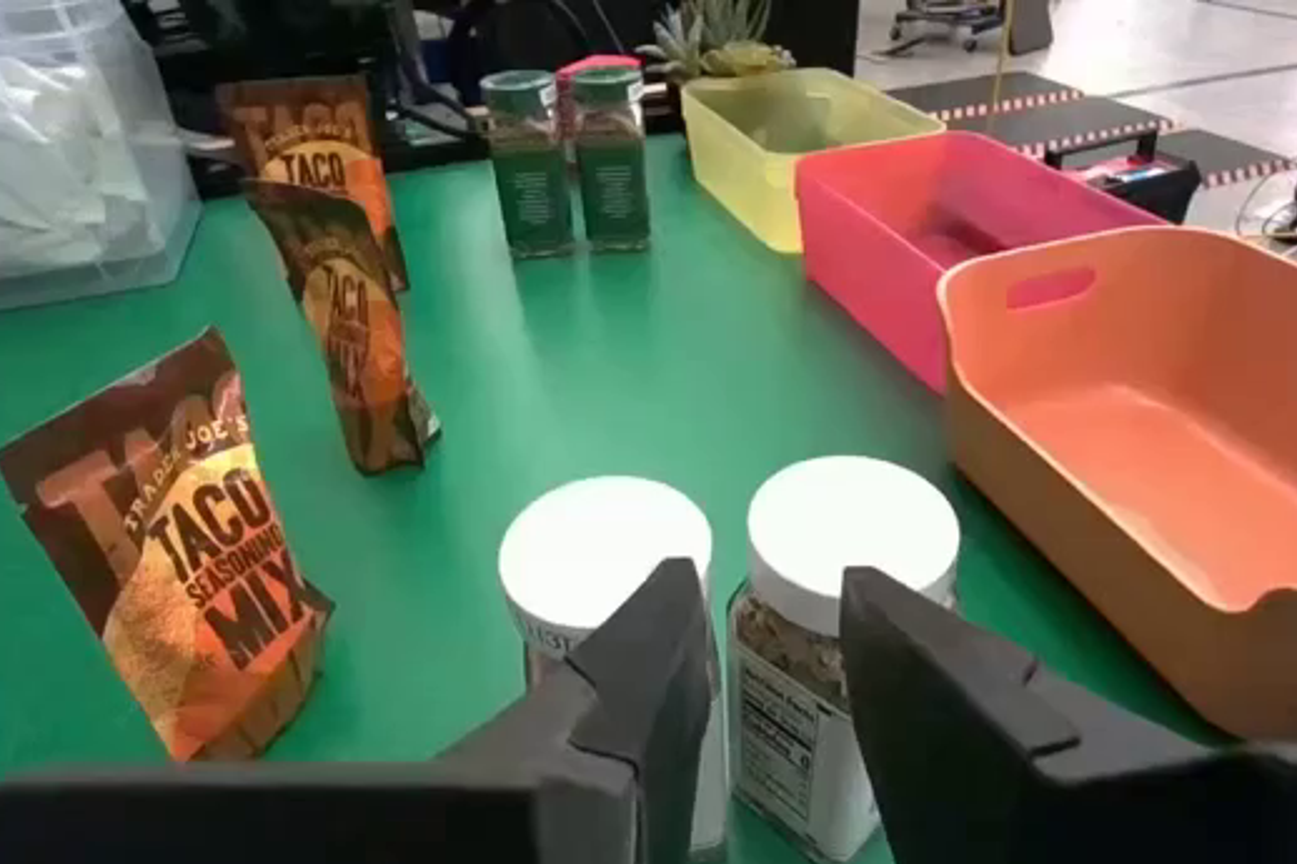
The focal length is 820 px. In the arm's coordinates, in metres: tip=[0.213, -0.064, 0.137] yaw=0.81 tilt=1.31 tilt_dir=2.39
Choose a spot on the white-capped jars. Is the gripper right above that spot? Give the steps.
White-capped jars: at (797, 712)
Going straight down, the gripper lands: below the image
Offset right in the image ≈ 0.010 m
Offset up in the image ≈ 0.040 m
Image right, in the arm's axes = (cos(yaw), sin(yaw)) = (cos(0.81), sin(0.81)) = (0.689, 0.724)
Image up, in the arm's axes = (-sin(yaw), cos(yaw)) = (-0.724, 0.689)
Move = offset right × image right + offset up × image up = 0.010 × (0.689, 0.724) + 0.040 × (-0.724, 0.689) = (-0.022, 0.035) m
New position = tip + move = (0.213, -0.064) + (-0.022, 0.035) = (0.191, -0.029) m
Distance to move = √((-0.022)² + 0.035²) = 0.041 m
Lined up (within 0.02 m)? 0.041 ≥ 0.02, so no
